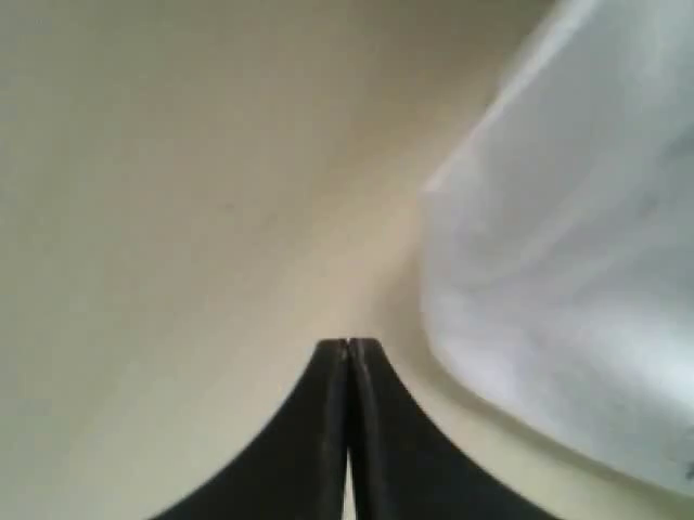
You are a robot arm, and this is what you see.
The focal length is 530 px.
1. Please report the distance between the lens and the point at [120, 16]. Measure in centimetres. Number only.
21.7
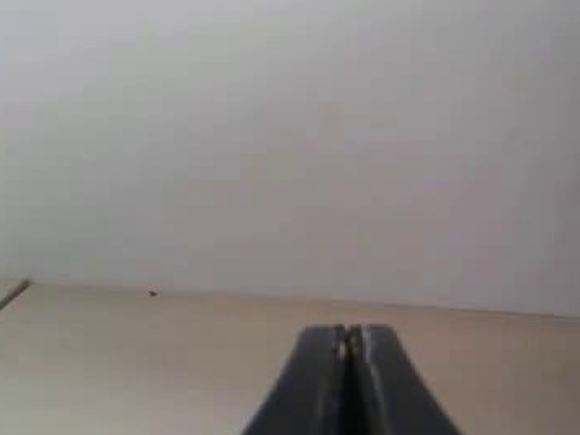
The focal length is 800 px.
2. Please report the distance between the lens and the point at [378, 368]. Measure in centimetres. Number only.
10.0
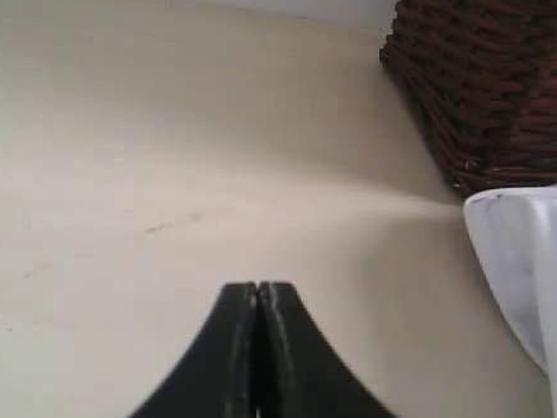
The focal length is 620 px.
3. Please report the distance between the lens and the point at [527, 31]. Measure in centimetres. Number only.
38.4
